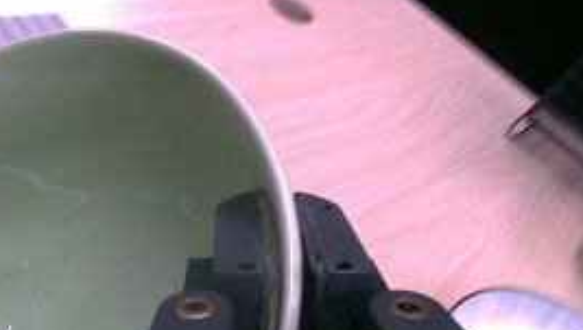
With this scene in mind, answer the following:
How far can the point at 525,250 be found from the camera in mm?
384

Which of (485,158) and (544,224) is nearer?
(544,224)

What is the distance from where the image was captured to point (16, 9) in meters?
0.32

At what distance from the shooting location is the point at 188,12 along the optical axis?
41.2cm

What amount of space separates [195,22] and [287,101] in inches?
4.21

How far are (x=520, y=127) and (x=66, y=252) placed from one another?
51.2cm

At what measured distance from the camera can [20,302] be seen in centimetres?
13.0

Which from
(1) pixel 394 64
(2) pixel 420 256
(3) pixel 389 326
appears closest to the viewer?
(3) pixel 389 326

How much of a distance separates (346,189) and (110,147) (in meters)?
0.23

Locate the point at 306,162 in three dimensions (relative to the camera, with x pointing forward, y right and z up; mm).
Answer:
(339, 9, 1)

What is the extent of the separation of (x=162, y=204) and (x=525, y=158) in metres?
0.44

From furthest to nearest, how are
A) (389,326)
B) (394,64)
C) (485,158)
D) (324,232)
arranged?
(394,64)
(485,158)
(324,232)
(389,326)

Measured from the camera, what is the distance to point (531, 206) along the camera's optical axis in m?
0.43

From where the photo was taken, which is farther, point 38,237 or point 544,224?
point 544,224

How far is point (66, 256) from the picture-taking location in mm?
137

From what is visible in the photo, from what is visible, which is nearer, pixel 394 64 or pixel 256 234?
pixel 256 234

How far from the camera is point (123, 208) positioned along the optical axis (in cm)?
13.9

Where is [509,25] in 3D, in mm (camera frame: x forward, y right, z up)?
(1036, 432, 277)

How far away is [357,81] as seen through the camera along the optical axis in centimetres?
45.3

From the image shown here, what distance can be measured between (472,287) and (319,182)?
12.2 cm

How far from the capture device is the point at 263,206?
0.310ft

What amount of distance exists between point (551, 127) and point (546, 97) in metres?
0.07

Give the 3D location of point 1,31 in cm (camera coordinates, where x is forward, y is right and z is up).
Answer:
(29.2, -18.8, 8.7)
